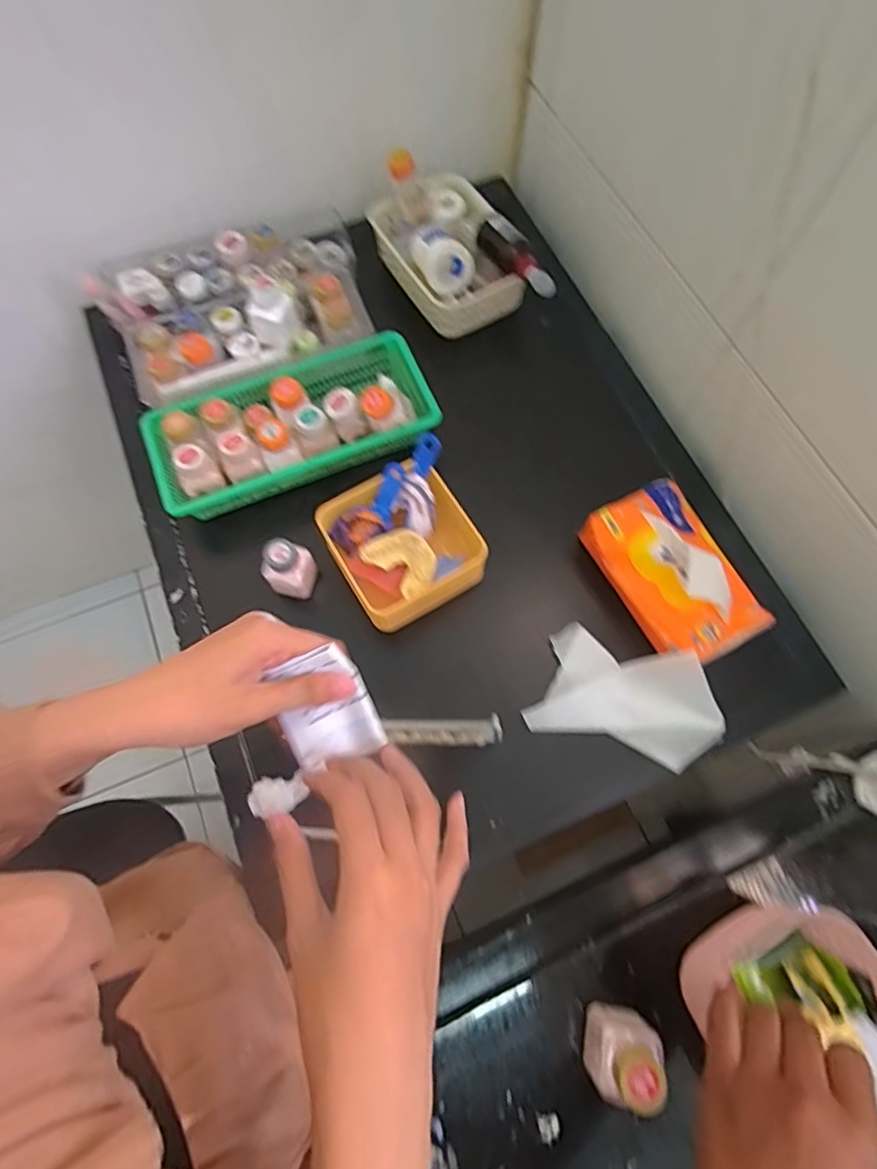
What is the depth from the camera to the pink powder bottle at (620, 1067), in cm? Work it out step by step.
Edges: (626, 1007), (626, 1110)
Real size across the line of sight ≈ 6.7 cm
Size in the image = 1110 - 1007 = 103 px
Focal length ≈ 590 px
Depth = focal length * real size / size in the image = 590 * 6.7 / 103 = 38.4 cm
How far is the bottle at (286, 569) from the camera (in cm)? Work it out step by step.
Edges: (288, 540), (288, 597)
Real size across the line of sight ≈ 5.7 cm
Size in the image = 597 - 540 = 57 px
Depth = focal length * real size / size in the image = 590 * 5.7 / 57 = 59.0 cm
